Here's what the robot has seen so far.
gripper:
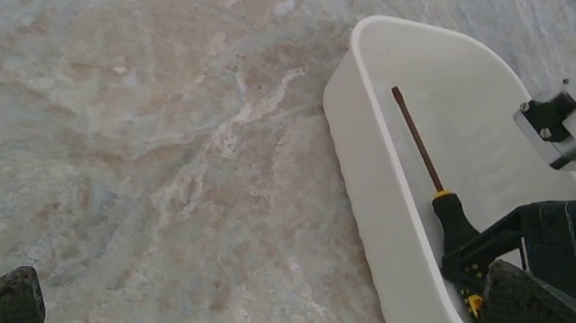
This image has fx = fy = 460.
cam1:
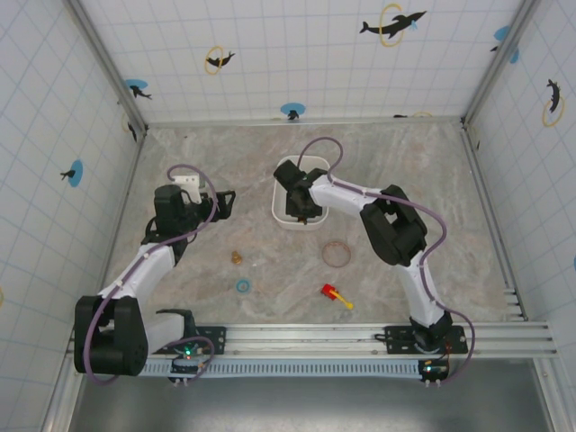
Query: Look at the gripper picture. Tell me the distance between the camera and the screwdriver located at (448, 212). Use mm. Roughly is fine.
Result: 314 mm
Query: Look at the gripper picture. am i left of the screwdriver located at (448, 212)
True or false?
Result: true
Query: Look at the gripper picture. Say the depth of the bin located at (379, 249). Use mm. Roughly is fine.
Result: 265 mm
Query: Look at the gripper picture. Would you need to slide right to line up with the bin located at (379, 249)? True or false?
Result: true
